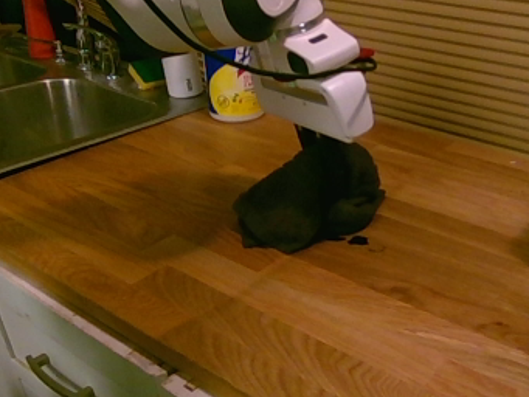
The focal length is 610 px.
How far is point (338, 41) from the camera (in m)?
0.632
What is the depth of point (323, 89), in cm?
62.8
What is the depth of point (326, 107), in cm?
65.8
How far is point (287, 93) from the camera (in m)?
0.714
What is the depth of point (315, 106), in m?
0.675
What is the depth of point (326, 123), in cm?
67.4
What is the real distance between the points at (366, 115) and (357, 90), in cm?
2.9
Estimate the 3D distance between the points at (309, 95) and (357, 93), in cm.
6.8
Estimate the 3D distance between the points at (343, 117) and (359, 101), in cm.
2.4
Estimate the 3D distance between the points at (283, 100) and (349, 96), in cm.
12.8
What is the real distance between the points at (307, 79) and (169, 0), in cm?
15.5
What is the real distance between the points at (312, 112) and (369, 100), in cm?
7.5
